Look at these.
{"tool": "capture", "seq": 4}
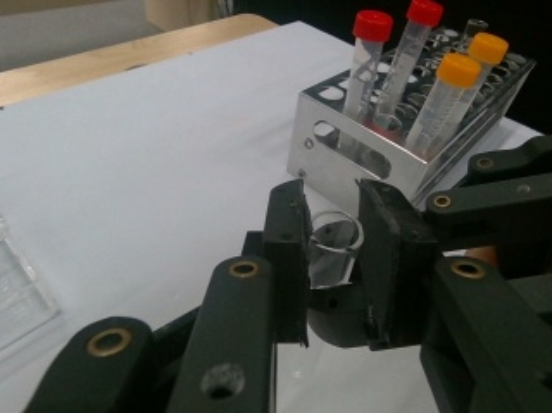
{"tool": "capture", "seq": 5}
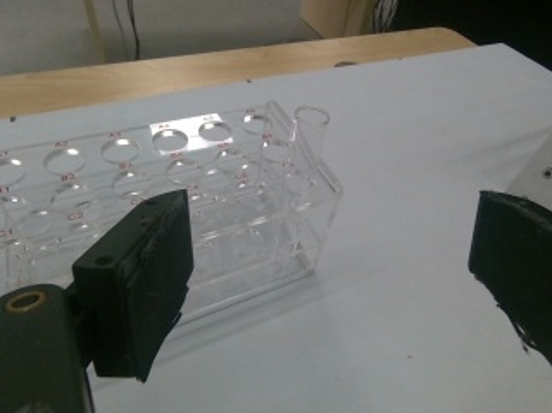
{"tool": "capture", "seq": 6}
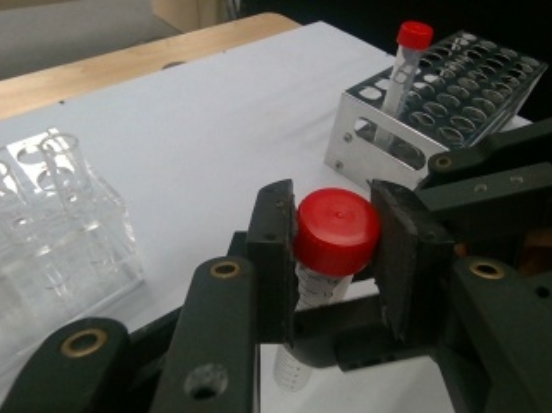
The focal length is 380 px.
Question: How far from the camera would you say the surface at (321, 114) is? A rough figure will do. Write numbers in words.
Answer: forty centimetres

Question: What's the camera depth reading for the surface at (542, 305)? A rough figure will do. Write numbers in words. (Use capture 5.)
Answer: seven centimetres

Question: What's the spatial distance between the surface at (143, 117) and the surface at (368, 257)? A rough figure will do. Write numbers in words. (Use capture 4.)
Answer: thirty centimetres

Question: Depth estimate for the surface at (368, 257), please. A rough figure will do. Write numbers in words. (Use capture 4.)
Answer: ten centimetres

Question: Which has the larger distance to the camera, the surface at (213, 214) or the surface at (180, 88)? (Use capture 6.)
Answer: the surface at (180, 88)

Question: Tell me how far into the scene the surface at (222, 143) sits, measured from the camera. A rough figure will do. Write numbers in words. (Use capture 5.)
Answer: nineteen centimetres

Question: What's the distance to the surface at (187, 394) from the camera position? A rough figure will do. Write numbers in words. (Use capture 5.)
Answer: eighteen centimetres

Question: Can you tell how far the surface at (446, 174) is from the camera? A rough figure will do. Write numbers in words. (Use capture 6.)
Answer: twelve centimetres

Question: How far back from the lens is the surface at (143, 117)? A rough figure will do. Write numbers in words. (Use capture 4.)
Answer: thirty-four centimetres

